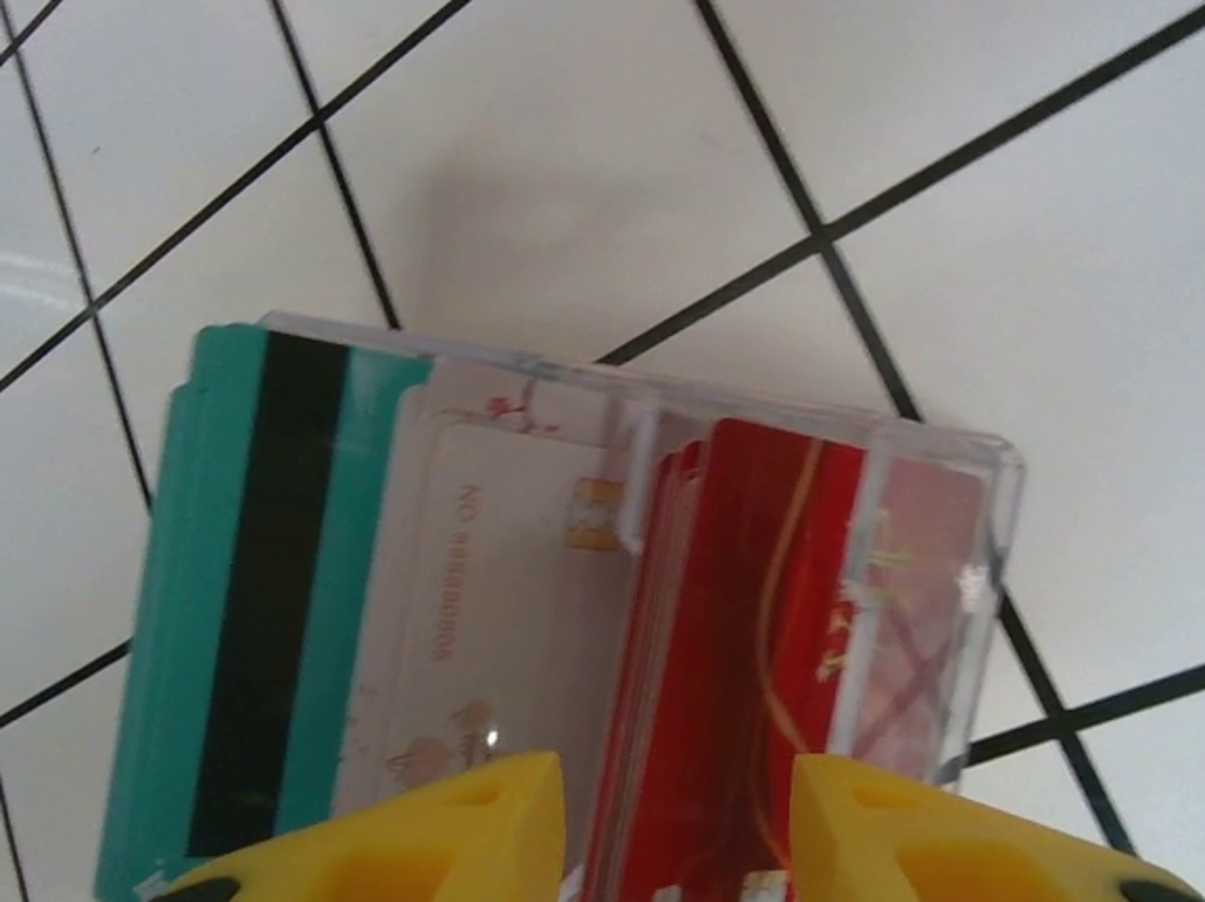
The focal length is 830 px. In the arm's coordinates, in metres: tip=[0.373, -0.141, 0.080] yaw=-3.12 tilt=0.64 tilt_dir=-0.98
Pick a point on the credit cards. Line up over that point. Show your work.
Credit cards: pixel (564, 633)
Going straight down, the gripper lands at: (745, 739)
Gap right in the picture ~ -0.025 m
Gap up in the picture ~ 0.016 m
Picture right, in the arm's axes = (cos(yaw), sin(yaw)) = (cos(-3.12), sin(-3.12)) = (-1.000, -0.022)
Picture up, in the arm's axes = (-sin(yaw), cos(yaw)) = (0.022, -1.000)
Move = gap right * picture right + gap up * picture up = -0.025 * (-1.000, -0.022) + 0.016 * (0.022, -1.000) = (0.025, -0.015) m
New position = tip + move = (0.373, -0.141) + (0.025, -0.015) = (0.398, -0.156) m
Length of the move = sqrt(0.025**2 + (-0.015)**2) = 0.029 m
Lined up to begin with (within 0.02 m)? 0.029 >= 0.02, so no
